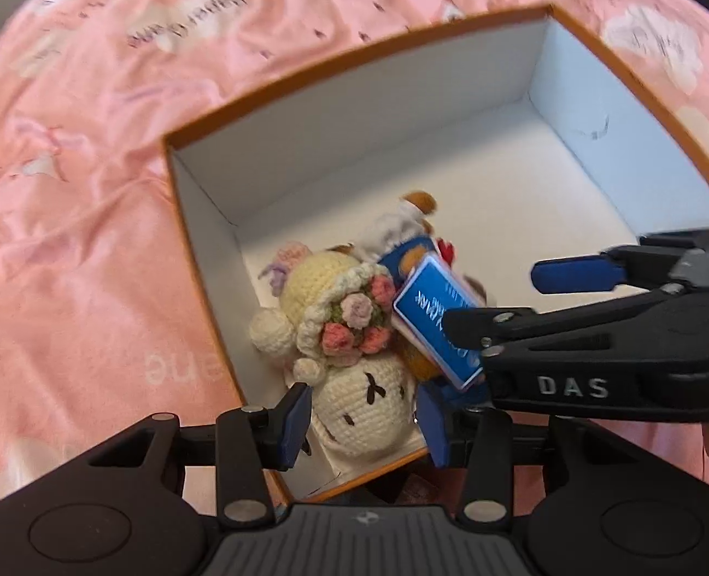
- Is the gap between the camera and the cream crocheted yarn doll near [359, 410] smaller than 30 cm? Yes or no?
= yes
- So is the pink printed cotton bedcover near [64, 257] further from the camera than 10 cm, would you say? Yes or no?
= yes
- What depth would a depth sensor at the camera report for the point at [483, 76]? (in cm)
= 29
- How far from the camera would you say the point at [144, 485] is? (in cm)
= 6
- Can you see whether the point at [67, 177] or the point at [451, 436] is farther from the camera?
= point at [67, 177]
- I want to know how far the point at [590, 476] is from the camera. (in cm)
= 6
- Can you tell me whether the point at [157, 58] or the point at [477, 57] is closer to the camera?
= point at [477, 57]
